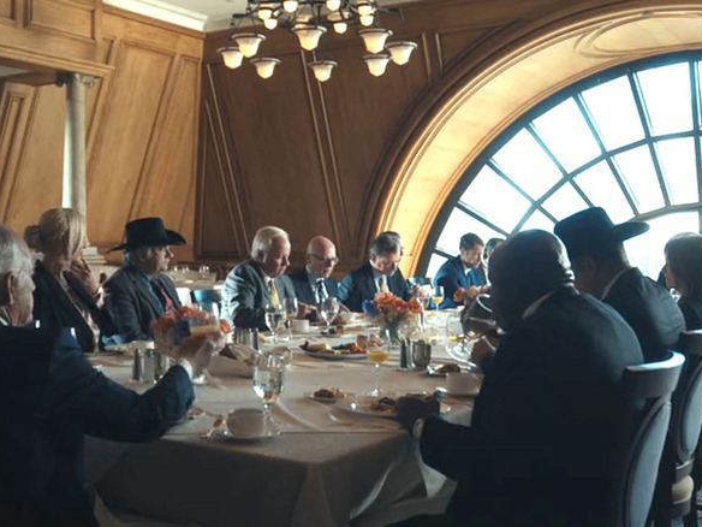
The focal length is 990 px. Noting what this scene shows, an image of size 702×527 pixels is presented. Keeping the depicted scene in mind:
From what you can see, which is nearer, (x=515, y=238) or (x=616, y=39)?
(x=515, y=238)

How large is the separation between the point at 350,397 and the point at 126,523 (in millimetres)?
841

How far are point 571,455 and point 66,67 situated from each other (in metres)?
6.79

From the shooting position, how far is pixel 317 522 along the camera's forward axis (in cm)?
244

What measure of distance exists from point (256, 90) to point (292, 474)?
821 cm

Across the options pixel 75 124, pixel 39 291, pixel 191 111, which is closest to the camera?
pixel 39 291

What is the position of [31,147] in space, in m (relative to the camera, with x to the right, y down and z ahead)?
(-3.09, -1.12, 9.69)

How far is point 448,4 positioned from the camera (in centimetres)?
897

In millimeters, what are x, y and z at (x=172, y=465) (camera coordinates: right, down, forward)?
(-481, 543, 2681)

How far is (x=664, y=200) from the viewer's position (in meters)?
9.63

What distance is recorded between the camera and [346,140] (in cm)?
998

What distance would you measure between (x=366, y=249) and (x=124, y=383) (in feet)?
21.5

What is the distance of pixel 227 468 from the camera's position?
101 inches

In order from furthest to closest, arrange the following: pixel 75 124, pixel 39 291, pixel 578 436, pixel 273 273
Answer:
pixel 75 124 → pixel 273 273 → pixel 39 291 → pixel 578 436

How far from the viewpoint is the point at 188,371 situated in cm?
284

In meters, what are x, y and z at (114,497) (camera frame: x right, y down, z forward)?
(-0.66, 0.66, 2.80)

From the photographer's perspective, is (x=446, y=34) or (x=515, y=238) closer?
(x=515, y=238)

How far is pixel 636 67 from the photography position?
9.28 meters

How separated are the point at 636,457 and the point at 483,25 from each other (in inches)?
270

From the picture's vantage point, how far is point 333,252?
655 centimetres

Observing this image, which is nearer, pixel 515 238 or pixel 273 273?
pixel 515 238

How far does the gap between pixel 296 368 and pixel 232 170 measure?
22.8ft

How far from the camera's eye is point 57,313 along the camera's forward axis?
173 inches
